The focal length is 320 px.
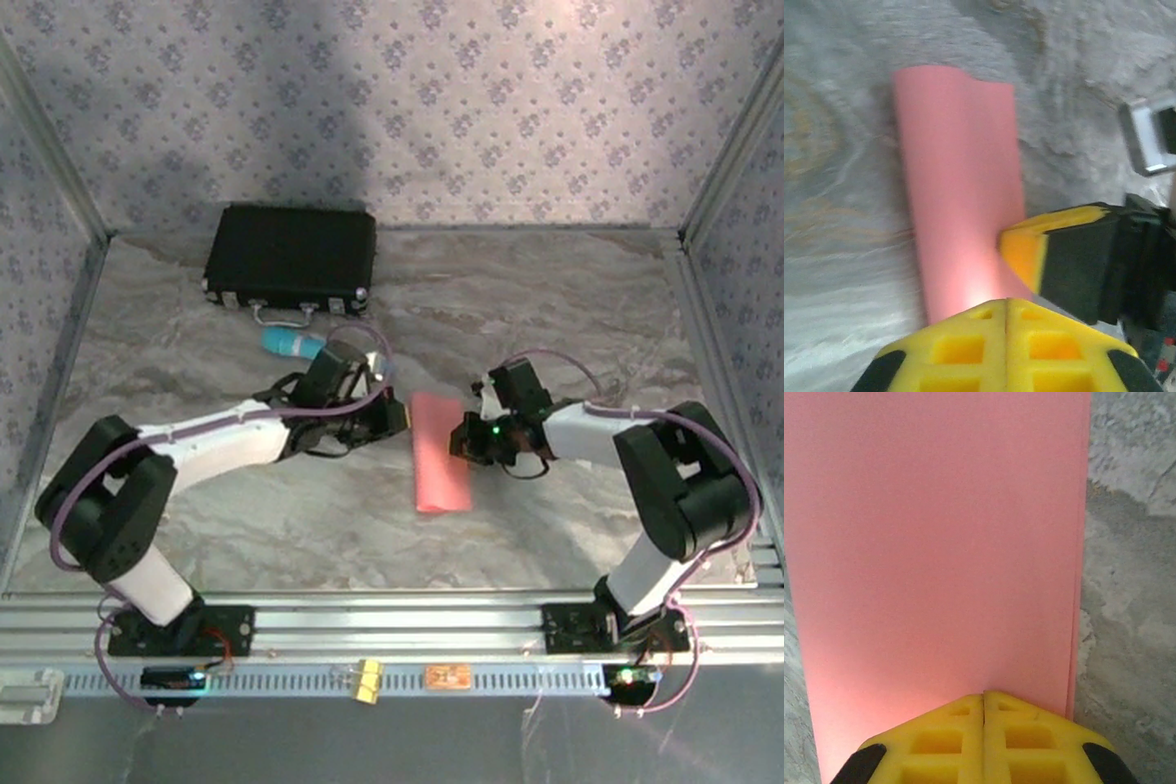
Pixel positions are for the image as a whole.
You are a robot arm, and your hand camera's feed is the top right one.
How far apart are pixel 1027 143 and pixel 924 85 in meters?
0.085

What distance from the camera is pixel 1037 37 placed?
0.213 meters

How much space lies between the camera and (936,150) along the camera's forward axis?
15.9 cm

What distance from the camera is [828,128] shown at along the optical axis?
13.7cm

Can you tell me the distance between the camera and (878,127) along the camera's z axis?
15.0 centimetres

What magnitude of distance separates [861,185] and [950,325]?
0.094 metres

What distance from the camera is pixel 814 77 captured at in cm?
13.3

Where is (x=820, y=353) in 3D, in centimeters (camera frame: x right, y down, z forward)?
(-6.8, 6.7, 14.0)

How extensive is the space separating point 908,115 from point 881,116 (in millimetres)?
12

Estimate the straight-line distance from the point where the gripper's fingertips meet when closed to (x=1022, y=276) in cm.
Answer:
9.0

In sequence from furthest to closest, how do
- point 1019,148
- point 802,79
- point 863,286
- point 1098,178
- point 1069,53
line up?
point 1098,178 → point 1069,53 → point 1019,148 → point 863,286 → point 802,79

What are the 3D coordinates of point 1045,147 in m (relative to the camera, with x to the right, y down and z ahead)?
(0.047, -0.034, 0.225)

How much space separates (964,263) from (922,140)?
0.069 meters

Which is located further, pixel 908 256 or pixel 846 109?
pixel 908 256

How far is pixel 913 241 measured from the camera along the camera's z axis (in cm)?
16.5

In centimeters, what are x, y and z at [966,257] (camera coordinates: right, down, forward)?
(-0.7, 3.4, 17.8)

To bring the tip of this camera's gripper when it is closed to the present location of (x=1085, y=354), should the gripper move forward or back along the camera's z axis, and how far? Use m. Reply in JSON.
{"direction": "back", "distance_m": 0.032}

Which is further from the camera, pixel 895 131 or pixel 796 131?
pixel 895 131

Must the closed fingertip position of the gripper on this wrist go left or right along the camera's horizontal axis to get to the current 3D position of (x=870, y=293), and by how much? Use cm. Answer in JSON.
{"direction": "left", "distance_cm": 5.8}

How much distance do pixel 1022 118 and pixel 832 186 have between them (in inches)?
4.84

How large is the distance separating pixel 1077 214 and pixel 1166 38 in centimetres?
29.0

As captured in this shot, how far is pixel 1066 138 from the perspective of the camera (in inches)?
9.46

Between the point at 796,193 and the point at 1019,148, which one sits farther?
the point at 1019,148

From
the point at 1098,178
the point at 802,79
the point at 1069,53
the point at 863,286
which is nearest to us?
the point at 802,79

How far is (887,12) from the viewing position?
0.150 m

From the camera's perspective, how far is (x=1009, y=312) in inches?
3.08

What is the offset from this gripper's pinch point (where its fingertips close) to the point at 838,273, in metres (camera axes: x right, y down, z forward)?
(-0.069, -0.001, 0.051)
